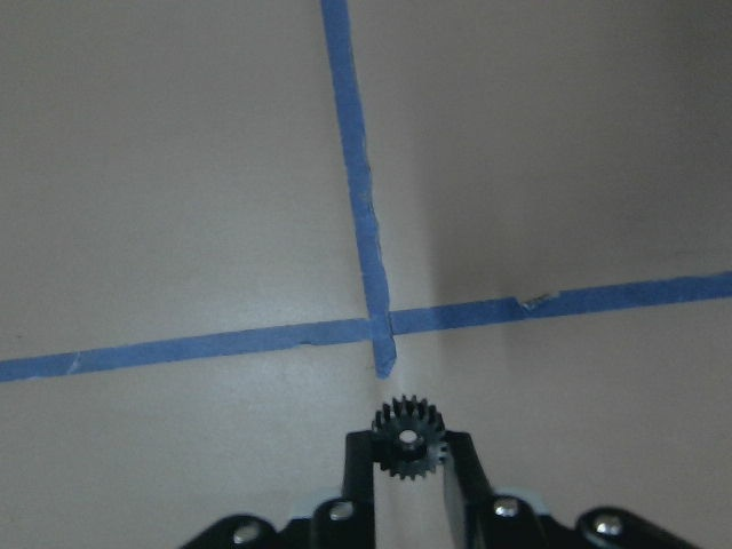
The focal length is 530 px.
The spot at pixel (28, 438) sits 0.24 m from the camera.
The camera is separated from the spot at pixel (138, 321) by 0.23 m.
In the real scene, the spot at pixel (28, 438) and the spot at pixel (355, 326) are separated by 0.16 m, point to point.
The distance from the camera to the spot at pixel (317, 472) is 0.23 m.
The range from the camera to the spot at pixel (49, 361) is 0.24 m.
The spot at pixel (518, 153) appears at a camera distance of 0.20 m.
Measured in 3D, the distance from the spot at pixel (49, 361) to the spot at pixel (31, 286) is 0.03 m.
